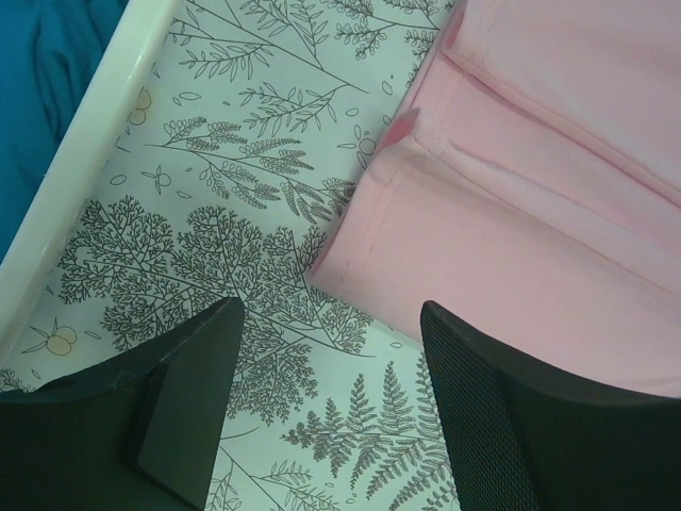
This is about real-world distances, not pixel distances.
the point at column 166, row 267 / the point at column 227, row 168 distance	5cm
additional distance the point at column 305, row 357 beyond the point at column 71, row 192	11cm
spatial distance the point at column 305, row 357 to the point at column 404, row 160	11cm
